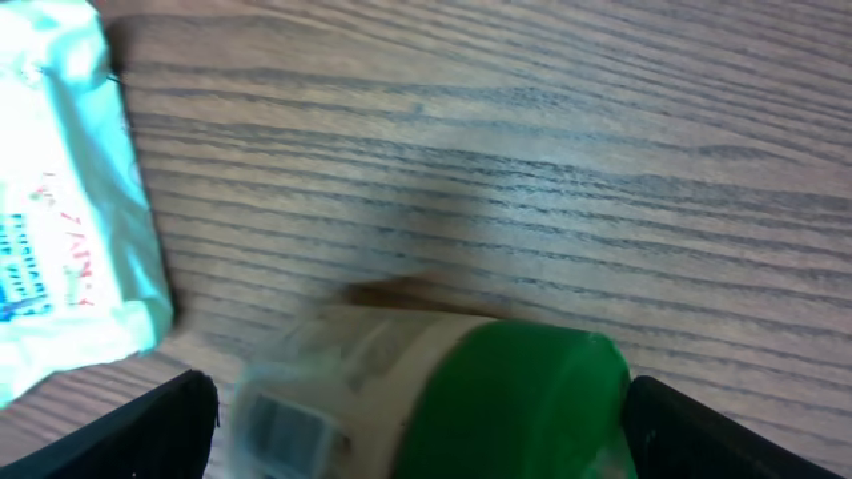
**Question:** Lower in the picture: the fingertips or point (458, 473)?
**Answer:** Point (458, 473).

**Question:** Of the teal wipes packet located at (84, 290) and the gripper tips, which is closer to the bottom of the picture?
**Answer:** The gripper tips.

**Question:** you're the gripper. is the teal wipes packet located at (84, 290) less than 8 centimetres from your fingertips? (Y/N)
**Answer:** N.

